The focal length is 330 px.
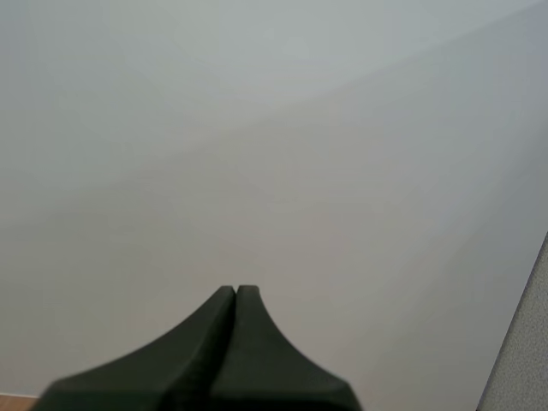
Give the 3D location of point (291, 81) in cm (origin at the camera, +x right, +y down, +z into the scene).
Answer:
(1.4, -12.0, 31.1)

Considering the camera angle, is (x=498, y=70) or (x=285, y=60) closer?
(x=285, y=60)

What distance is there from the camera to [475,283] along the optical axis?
1.379ft

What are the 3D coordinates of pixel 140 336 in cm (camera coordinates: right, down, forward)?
(-14.7, 13.8, 35.7)

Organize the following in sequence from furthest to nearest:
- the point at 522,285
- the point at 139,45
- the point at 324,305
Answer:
the point at 522,285 → the point at 324,305 → the point at 139,45

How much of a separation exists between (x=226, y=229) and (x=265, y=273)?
0.067 metres

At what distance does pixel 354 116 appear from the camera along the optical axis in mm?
333

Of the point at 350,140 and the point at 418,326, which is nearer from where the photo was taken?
the point at 350,140

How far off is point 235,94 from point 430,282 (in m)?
0.319

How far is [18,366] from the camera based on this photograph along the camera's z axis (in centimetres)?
34.2

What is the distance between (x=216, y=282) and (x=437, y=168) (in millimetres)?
274

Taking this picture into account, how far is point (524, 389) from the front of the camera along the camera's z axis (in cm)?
43.0

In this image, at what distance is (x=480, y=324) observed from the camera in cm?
43.7

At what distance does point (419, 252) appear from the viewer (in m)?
0.396

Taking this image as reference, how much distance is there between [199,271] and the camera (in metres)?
0.352

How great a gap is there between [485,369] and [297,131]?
1.388ft

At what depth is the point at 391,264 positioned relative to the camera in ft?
1.289

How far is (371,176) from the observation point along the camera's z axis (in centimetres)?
35.8

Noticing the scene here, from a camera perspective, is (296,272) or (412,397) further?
(412,397)

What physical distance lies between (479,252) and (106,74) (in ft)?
1.479

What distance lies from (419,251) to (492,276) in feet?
0.375

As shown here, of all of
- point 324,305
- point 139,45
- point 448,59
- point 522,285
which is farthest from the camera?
point 522,285

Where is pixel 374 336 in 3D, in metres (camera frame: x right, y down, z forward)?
(0.123, 0.159, 0.412)
